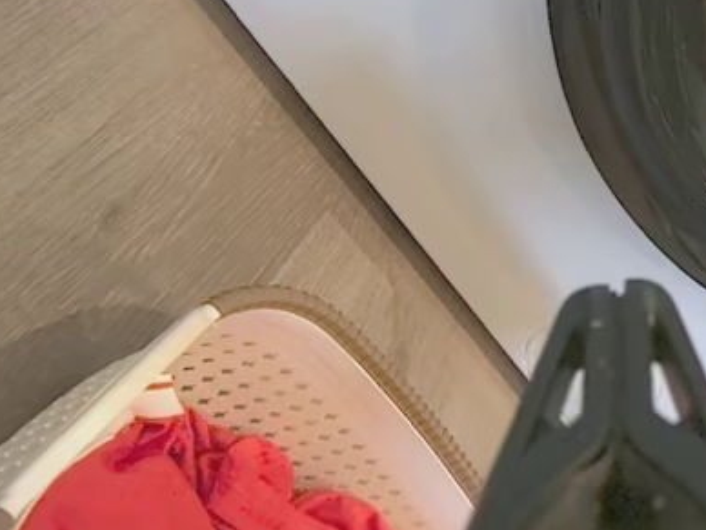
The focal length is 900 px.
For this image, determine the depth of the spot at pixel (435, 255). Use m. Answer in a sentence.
From the lens, the spot at pixel (435, 255) is about 0.728 meters away.
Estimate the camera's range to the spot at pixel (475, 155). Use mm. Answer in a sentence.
From where the picture was taken, the spot at pixel (475, 155) is about 628 millimeters away.
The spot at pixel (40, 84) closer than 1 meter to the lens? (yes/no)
Yes
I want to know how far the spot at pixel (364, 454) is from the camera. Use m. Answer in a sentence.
From where the picture was taken, the spot at pixel (364, 454) is about 0.535 meters away.
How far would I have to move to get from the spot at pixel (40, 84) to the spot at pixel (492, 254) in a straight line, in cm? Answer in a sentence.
The spot at pixel (40, 84) and the spot at pixel (492, 254) are 31.2 centimeters apart.
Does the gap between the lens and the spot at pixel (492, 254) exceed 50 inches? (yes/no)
No
